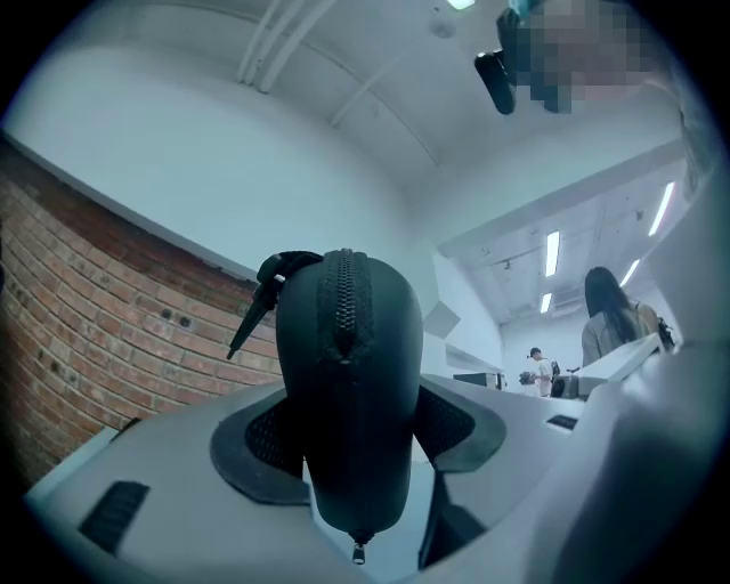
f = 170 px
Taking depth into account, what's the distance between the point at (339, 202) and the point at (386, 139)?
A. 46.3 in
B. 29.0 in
A. 46.3 in
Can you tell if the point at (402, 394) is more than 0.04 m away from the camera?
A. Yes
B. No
A. Yes
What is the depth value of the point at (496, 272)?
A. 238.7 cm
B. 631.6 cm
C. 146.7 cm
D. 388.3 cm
A. 238.7 cm
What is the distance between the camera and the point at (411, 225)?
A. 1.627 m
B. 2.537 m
A. 1.627 m
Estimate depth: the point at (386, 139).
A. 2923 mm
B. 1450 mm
B. 1450 mm
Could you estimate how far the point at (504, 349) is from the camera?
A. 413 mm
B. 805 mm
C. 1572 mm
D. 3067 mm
D. 3067 mm
